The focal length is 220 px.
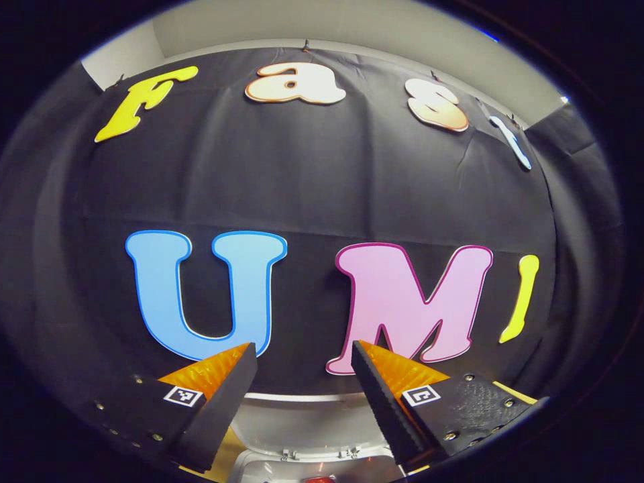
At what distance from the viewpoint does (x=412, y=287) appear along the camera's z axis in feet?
1.215

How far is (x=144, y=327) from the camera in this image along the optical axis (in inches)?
12.35

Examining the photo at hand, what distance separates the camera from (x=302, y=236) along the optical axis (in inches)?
14.27

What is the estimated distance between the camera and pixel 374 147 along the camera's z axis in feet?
1.288

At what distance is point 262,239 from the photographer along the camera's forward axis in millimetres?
349

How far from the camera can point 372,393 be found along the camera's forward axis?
81 mm

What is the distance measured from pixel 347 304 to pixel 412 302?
5.05 inches

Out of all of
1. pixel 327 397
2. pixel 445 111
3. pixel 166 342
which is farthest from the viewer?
pixel 445 111

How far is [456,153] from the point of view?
406mm

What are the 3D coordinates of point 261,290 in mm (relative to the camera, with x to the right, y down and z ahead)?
(-101, 94, 344)

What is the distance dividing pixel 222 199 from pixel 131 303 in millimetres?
338

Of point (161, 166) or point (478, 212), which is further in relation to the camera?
point (478, 212)

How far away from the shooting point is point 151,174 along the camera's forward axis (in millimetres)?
332

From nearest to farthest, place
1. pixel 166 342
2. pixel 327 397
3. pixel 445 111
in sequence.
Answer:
pixel 166 342 → pixel 327 397 → pixel 445 111

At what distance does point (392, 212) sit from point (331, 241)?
130 mm

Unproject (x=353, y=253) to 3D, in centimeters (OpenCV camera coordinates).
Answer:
(5.5, 2.3, 36.6)

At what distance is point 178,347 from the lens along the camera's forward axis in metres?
0.316

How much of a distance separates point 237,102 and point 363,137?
0.997ft

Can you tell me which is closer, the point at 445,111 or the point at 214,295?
the point at 214,295

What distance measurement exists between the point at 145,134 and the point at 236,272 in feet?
1.566

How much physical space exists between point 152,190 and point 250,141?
23.5 cm

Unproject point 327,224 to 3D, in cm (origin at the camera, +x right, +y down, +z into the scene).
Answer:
(1.0, -3.4, 36.9)
